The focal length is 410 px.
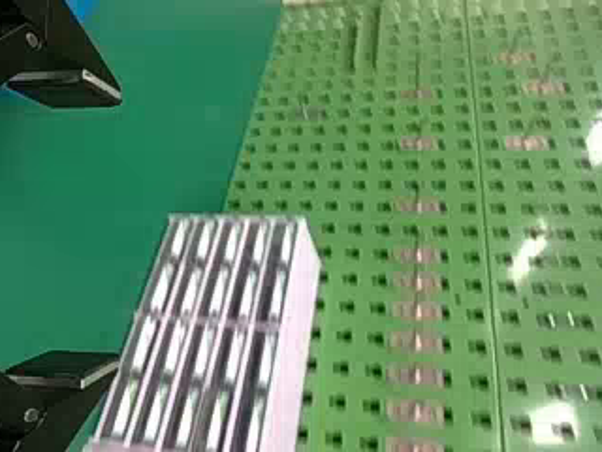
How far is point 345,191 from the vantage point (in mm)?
795

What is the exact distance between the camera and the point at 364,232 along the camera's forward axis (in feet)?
2.423

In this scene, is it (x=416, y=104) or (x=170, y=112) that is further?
(x=416, y=104)

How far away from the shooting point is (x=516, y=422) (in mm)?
540

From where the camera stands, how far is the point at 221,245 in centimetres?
59.9

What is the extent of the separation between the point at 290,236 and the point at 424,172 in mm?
344

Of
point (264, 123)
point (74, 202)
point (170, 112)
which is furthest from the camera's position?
point (264, 123)

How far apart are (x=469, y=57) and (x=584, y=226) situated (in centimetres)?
47.8

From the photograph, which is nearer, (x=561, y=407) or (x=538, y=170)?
(x=561, y=407)

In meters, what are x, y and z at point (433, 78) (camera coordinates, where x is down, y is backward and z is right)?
(-0.333, -0.912, 0.299)

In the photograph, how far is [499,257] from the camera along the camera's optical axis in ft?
2.176

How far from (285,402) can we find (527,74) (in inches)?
32.41

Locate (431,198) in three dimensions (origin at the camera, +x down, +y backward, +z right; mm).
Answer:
(-50, -747, 241)

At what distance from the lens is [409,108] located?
0.878 m

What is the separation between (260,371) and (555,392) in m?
0.411

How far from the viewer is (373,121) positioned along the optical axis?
879 millimetres

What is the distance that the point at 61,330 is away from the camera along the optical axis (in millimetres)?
450

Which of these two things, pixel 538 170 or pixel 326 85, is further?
pixel 326 85

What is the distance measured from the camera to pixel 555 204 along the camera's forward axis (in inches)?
27.19

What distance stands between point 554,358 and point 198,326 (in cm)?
50.4

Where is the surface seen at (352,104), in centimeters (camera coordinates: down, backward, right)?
(-27.4, -91.7, 11.7)

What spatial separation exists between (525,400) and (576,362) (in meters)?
0.093

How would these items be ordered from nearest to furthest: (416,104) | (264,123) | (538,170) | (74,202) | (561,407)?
1. (74,202)
2. (561,407)
3. (538,170)
4. (416,104)
5. (264,123)
